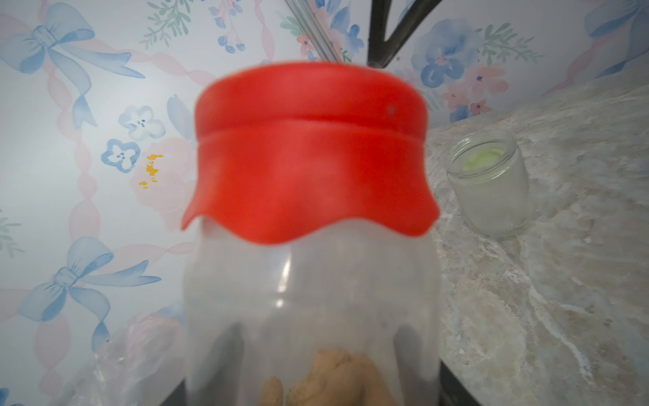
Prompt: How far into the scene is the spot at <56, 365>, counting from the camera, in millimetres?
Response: 397mm.

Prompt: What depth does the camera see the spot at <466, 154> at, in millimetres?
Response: 308mm.

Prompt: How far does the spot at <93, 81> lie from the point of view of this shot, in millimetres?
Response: 434mm.

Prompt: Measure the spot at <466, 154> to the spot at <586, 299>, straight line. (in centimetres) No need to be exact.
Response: 19cm.

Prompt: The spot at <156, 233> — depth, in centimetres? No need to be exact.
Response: 48cm.

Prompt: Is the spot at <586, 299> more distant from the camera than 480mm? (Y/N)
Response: N.

